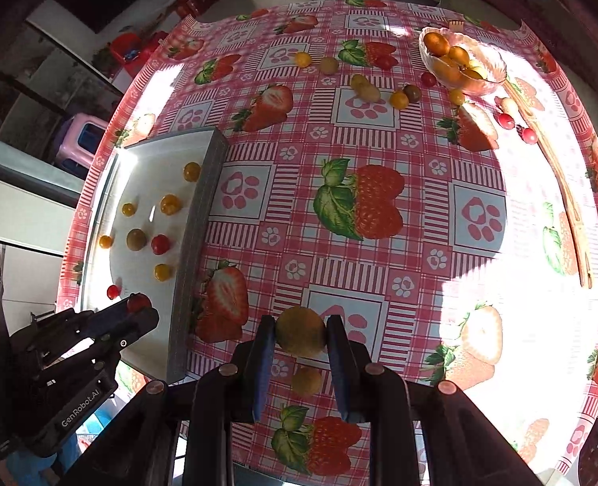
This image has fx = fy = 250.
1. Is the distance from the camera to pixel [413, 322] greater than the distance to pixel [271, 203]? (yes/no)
No
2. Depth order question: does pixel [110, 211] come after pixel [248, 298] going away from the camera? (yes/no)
Yes
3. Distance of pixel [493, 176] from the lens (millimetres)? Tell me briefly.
The range from the camera to pixel [493, 176] is 193 millimetres.
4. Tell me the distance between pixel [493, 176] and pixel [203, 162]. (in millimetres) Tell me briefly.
The segment joining pixel [493, 176] and pixel [203, 162] has a length of 307 millimetres.
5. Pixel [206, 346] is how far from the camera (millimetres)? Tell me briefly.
The estimated depth of pixel [206, 346] from the camera is 228 millimetres.
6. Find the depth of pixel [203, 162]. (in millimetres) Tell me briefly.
From the lens, pixel [203, 162] is about 237 millimetres away.
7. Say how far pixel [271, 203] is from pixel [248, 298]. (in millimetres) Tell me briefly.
From pixel [271, 203] to pixel [248, 298] it is 96 millimetres.
